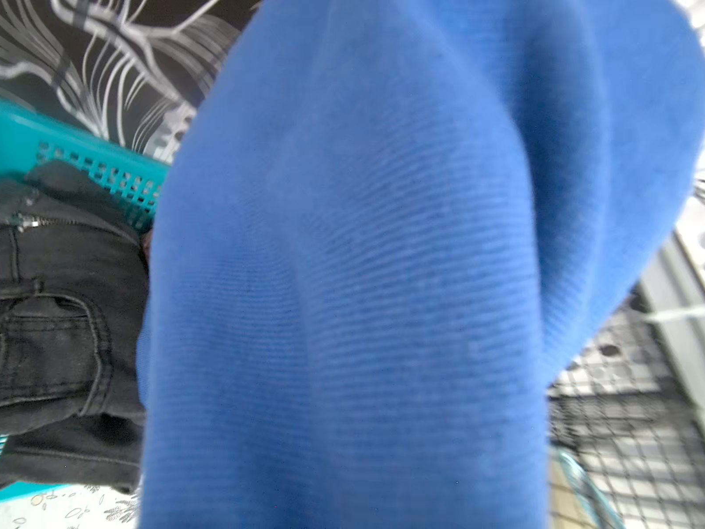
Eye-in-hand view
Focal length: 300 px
Q1. From the camera's point of view, is the surface at [27, 104] more than 39 cm away? (yes/no)
A1. No.

Q2. Please tell me the depth of the surface at [70, 169] as seen from the camera.
A2. 24.7 cm.

Q3. Is the surface at [162, 146] nearer to the camera than the surface at [200, 57], or the other way round?
A3. The surface at [200, 57].

Q4. What is the direct line distance between the surface at [70, 169] and the surface at [162, 146]?
A4. 8.2 cm.

Q5. How far off is the surface at [84, 103] from whoever took this picture?
A5. 22.9 cm.

Q6. Give the depth of the surface at [134, 117] relative to the camera.
A6. 25.1 cm.

Q7. I need to know: is the surface at [28, 287] over 40 cm from the camera? (yes/no)
A7. No.

